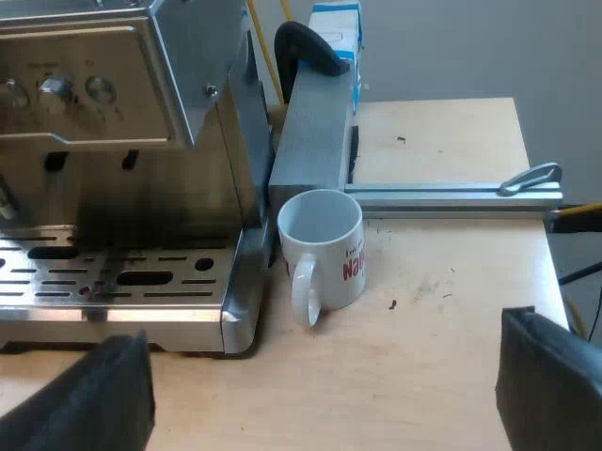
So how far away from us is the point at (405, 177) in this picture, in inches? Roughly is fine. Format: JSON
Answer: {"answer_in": 29}
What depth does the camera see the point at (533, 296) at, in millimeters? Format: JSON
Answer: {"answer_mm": 570}
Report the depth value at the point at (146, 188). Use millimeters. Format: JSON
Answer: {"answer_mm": 588}
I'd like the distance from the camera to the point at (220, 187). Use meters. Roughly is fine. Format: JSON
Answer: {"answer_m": 0.58}
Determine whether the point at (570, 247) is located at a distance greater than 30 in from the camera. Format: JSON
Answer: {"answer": true}
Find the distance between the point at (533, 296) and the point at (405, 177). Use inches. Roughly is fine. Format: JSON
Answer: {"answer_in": 9}
